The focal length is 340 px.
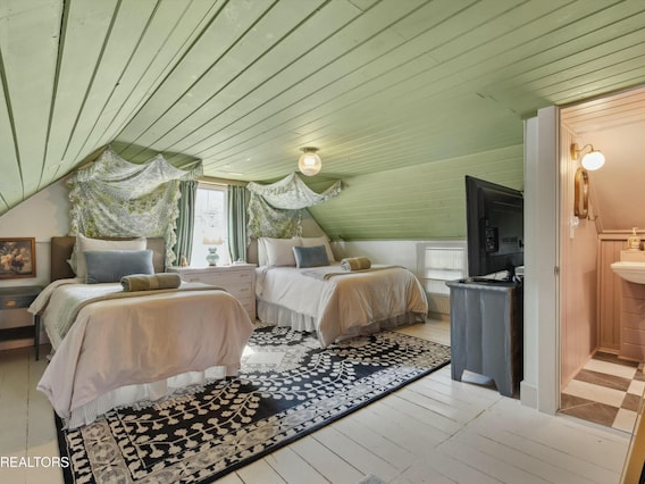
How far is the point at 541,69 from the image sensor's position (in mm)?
1642

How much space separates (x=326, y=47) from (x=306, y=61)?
0.52 feet

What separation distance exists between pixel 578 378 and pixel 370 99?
2.67 m

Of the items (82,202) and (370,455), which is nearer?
(370,455)

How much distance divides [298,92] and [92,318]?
1.80 m

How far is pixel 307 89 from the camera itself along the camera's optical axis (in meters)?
1.88

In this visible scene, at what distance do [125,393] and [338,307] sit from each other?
1.90 meters

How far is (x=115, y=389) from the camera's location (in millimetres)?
2132

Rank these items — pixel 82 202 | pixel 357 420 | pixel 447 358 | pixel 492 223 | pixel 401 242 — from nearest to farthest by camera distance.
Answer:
pixel 357 420 → pixel 492 223 → pixel 447 358 → pixel 82 202 → pixel 401 242

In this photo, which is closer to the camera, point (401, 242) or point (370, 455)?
point (370, 455)

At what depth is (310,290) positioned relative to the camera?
3.73 m

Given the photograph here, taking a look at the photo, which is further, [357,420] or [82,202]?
[82,202]

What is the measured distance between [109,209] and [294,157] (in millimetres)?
2172

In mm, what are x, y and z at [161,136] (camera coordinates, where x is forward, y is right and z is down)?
(2710, -1277, -837)

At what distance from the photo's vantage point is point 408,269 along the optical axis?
4.69 meters

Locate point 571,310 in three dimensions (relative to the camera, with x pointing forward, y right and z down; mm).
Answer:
(2457, 1863, 513)

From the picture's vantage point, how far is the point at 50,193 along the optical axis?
3.54 meters

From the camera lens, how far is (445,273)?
14.7 ft

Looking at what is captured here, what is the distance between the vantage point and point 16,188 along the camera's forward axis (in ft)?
7.38

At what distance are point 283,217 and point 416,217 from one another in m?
2.09

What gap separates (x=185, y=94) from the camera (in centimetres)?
193

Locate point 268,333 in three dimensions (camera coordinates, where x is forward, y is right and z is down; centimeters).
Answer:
(388, -62, 105)

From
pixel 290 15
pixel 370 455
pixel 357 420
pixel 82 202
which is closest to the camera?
pixel 290 15
